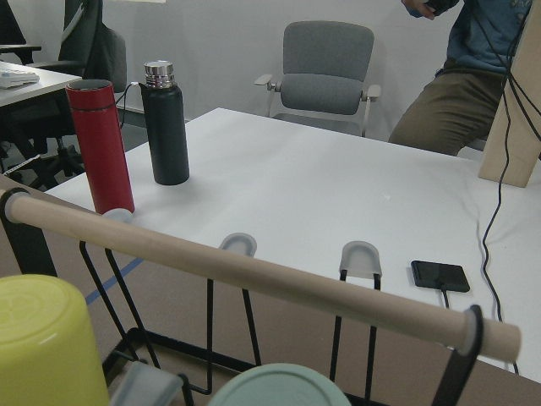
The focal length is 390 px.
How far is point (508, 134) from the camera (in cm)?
79.0
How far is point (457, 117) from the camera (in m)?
1.050
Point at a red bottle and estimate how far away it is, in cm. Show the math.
Position in the image: (90, 96)
Edges: (81, 153), (122, 145)
Size in the image = √((122 − 81)² + (153 − 145)²) = 42 px
Physical size ≈ 6.2 cm
Depth = focal length × physical size ÷ size in the image = 390 × 6.2 ÷ 42 = 57.6 cm
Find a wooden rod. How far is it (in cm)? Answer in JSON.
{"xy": [425, 321], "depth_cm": 14.5}
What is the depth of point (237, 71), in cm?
245.5
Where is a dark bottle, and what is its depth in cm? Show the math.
Position in the image: (162, 95)
Edges: (156, 61), (175, 183)
Size in the image = √((175 − 156)² + (183 − 61)²) = 123 px
Physical size ≈ 22.9 cm
Depth = focal length × physical size ÷ size in the image = 390 × 22.9 ÷ 123 = 72.6 cm
